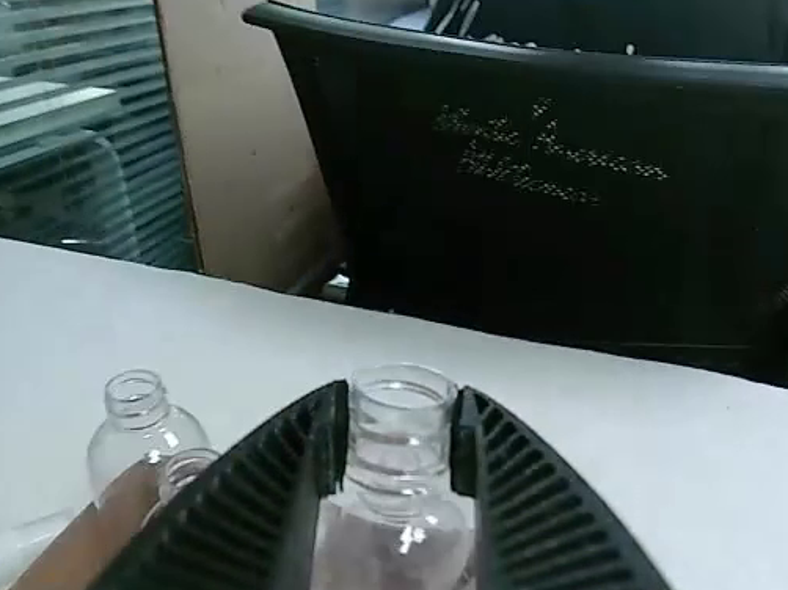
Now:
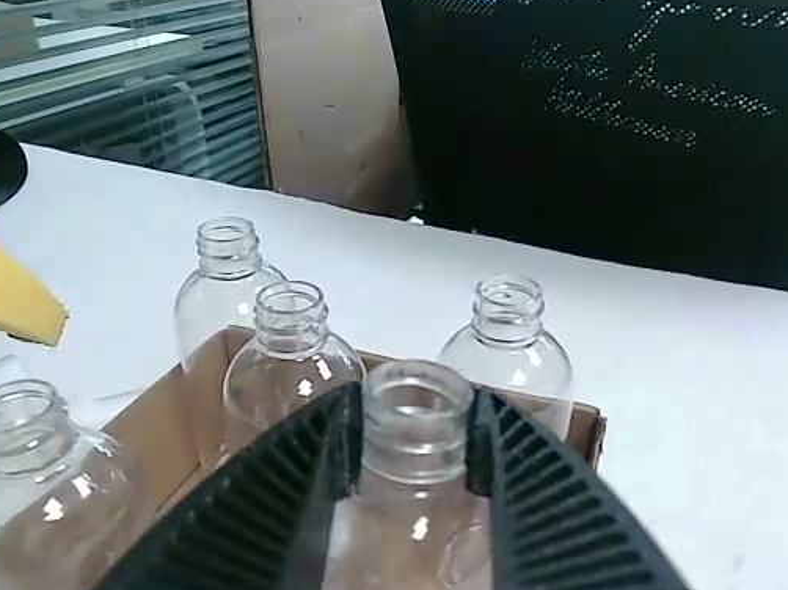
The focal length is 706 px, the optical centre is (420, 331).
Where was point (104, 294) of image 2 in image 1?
[20, 403]
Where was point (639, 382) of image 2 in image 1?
hidden
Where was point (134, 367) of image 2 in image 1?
[52, 489]
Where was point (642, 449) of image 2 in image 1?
hidden
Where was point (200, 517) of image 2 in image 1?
on the gripper
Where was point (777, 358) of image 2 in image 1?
[675, 438]
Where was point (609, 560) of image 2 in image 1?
on the gripper
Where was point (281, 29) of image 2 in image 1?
[201, 82]
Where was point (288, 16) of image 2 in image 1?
[207, 69]
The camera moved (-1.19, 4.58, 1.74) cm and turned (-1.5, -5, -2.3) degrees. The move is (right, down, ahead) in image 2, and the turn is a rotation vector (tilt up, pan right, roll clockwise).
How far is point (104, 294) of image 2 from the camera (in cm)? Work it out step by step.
Same point in image 1: (20, 403)
Lens distortion: small
Without the rotation = (20, 403) rotated by (1.5, 5, 2.3) degrees = (96, 367)
Disparity in y = 367 - 294 = 73 px
Pixels from centre = 367 - 331 = 36 px
Depth = (focal length * move down - pixels from centre * move ahead) / disparity = (706 * 4.58 - 36 * 1.74) / 73 = (3233.48 - 62.64) / 73 = 3170.84 / 73 = 43.4 cm
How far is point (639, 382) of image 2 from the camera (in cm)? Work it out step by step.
Same point in image 1: hidden, so can't triangulate
Depth ~ 38.0 cm
